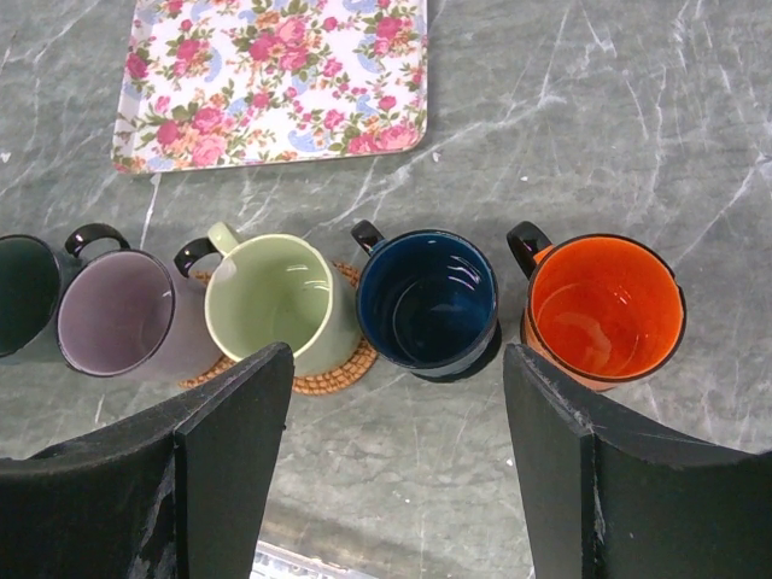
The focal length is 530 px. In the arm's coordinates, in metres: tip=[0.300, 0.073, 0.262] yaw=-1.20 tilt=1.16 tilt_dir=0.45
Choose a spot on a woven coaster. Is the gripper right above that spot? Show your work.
Woven coaster: pixel (320, 385)
Going straight down, the gripper lands at: (471, 406)
Gap right in the picture ≈ -0.116 m
Gap up in the picture ≈ 0.017 m
Picture right, in the arm's axes = (cos(yaw), sin(yaw)) = (cos(-1.20), sin(-1.20)) = (0.362, -0.932)
Picture up, in the arm's axes = (-sin(yaw), cos(yaw)) = (0.932, 0.362)
Move = gap right · picture right + gap up · picture up = -0.116 · (0.362, -0.932) + 0.017 · (0.932, 0.362) = (-0.026, 0.114) m
Goal = tip + move = (0.300, 0.073) + (-0.026, 0.114) = (0.274, 0.187) m
Distance to move = √((-0.026)² + 0.114²) = 0.117 m
Lined up (within 0.02 m)? 0.117 ≥ 0.02, so no
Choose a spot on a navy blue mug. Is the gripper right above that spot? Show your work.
Navy blue mug: pixel (427, 300)
Going straight down, the gripper lands at: (471, 406)
Gap right in the picture ≈ -0.031 m
Gap up in the picture ≈ 0.081 m
Picture right, in the arm's axes = (cos(yaw), sin(yaw)) = (cos(-1.20), sin(-1.20)) = (0.362, -0.932)
Picture up, in the arm's axes = (-sin(yaw), cos(yaw)) = (0.932, 0.362)
Move = gap right · picture right + gap up · picture up = -0.031 · (0.362, -0.932) + 0.081 · (0.932, 0.362) = (0.064, 0.058) m
Goal = tip + move = (0.300, 0.073) + (0.064, 0.058) = (0.364, 0.131) m
Distance to move = √(0.064² + 0.058²) = 0.086 m
Lined up (within 0.02 m)? 0.086 ≥ 0.02, so no
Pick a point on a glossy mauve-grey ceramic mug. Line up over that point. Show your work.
Glossy mauve-grey ceramic mug: pixel (135, 337)
Going straight down, the gripper lands at: (471, 406)
Gap right in the picture ≈ -0.263 m
Gap up in the picture ≈ 0.055 m
Picture right, in the arm's axes = (cos(yaw), sin(yaw)) = (cos(-1.20), sin(-1.20)) = (0.362, -0.932)
Picture up, in the arm's axes = (-sin(yaw), cos(yaw)) = (0.932, 0.362)
Move = gap right · picture right + gap up · picture up = -0.263 · (0.362, -0.932) + 0.055 · (0.932, 0.362) = (-0.044, 0.265) m
Goal = tip + move = (0.300, 0.073) + (-0.044, 0.265) = (0.256, 0.338) m
Distance to move = √((-0.044)² + 0.265²) = 0.269 m
Lined up before moving (within 0.02 m)? 0.269 ≥ 0.02, so no
